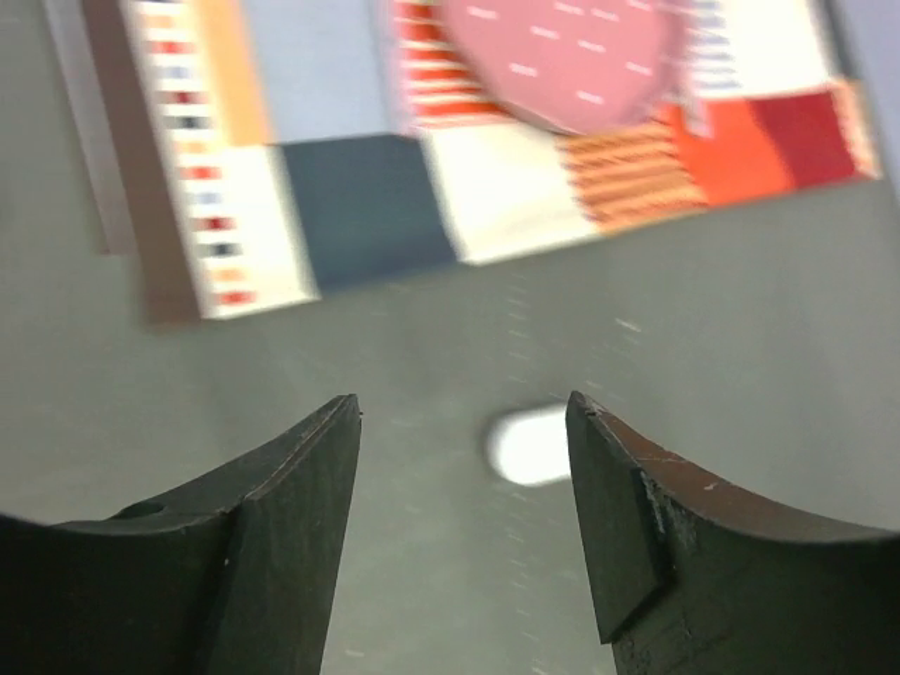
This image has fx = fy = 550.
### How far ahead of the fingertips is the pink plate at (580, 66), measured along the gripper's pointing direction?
0.30 metres forward.

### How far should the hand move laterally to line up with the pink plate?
From here, 0.08 metres to the right.

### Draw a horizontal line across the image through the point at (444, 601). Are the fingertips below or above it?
The fingertips appear above the point at (444, 601) in the image.

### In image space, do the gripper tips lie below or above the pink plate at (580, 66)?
In the photo, the gripper tips are below the pink plate at (580, 66).

